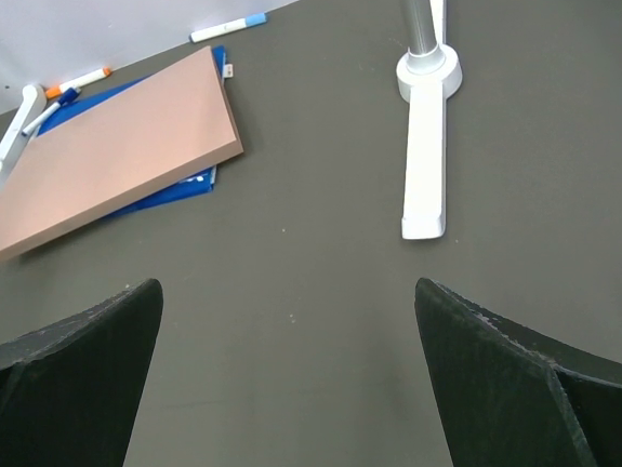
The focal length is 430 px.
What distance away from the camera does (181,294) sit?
15.32 inches

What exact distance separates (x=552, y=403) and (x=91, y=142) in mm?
569

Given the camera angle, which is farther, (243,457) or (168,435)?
(168,435)

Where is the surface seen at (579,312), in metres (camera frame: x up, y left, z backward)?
(-0.052, -0.175, -0.279)

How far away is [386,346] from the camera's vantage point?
0.31 meters

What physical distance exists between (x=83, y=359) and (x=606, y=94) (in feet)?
1.39

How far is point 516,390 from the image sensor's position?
8.2 cm

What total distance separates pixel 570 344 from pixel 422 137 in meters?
0.19

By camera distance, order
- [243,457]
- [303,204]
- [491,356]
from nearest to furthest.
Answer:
[491,356] < [243,457] < [303,204]

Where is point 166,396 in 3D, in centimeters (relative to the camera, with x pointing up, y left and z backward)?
(-13.3, 11.8, -34.2)

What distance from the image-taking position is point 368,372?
30.2 centimetres

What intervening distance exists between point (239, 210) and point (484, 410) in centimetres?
34.7

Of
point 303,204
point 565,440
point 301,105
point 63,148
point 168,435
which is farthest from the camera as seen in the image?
point 63,148

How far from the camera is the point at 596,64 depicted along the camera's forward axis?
0.38 metres

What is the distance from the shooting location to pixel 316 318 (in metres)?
0.34

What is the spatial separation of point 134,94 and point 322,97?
0.895 ft

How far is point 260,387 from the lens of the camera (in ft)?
1.05

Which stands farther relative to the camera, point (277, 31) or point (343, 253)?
point (277, 31)

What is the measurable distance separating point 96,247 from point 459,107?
0.40m

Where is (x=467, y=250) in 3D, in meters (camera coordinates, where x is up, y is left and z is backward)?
(-0.013, -0.119, -0.325)

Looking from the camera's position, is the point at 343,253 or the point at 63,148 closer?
the point at 343,253

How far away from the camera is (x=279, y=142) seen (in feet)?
1.48

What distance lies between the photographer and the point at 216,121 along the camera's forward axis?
45.4cm
